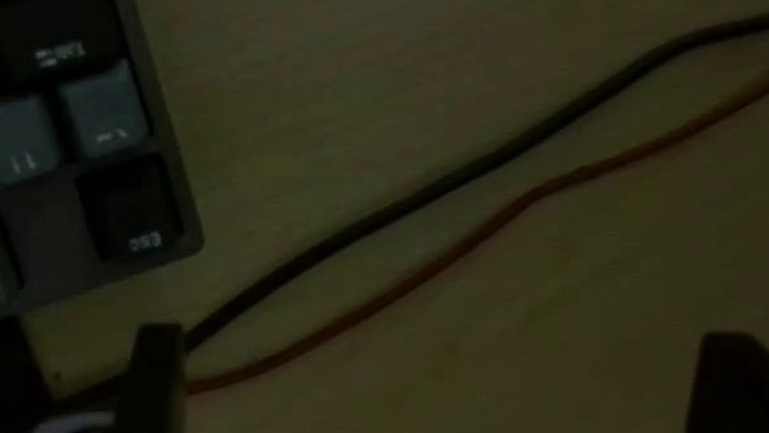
Prompt: Width across the dark escape key at [132, 209], please.
Response: About 0.019 m

Prompt: What's the depth of the dark escape key at [132, 209] in this frame?
Response: About 0.213 m

